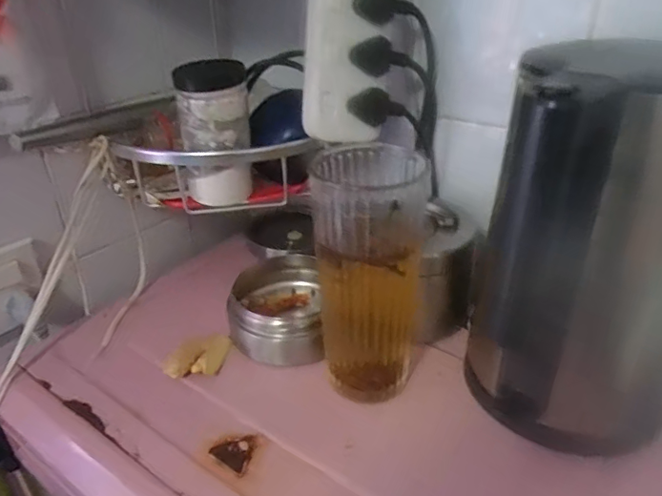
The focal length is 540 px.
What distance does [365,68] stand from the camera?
1.562 ft

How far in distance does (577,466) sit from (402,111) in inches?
12.63

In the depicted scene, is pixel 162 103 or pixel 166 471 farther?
pixel 162 103

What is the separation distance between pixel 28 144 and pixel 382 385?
0.370m

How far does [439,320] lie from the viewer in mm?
488

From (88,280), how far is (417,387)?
1.105ft

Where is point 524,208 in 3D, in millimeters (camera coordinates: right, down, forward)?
(100, -20, 280)

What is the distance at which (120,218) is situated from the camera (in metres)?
0.574

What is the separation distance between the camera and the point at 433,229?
0.485m

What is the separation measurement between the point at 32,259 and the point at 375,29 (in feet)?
1.317

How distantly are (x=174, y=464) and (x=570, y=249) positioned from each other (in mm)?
307

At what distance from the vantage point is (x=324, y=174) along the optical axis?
1.244 feet

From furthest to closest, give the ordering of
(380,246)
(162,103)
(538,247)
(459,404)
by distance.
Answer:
(162,103)
(459,404)
(380,246)
(538,247)

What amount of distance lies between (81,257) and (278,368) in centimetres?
21.8

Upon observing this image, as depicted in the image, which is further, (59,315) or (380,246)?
(59,315)

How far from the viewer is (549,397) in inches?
14.62

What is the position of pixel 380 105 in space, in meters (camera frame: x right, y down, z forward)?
(0.043, -0.126, 0.479)

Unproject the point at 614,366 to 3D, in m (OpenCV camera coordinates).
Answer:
(0.191, 0.080, 0.366)

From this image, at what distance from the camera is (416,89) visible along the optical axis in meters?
0.540

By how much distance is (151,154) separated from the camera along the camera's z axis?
1.695 feet

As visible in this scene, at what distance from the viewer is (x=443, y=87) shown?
52.4cm

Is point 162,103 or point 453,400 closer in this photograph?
point 453,400

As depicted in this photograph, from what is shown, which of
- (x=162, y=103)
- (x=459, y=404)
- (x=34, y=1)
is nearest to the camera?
(x=459, y=404)
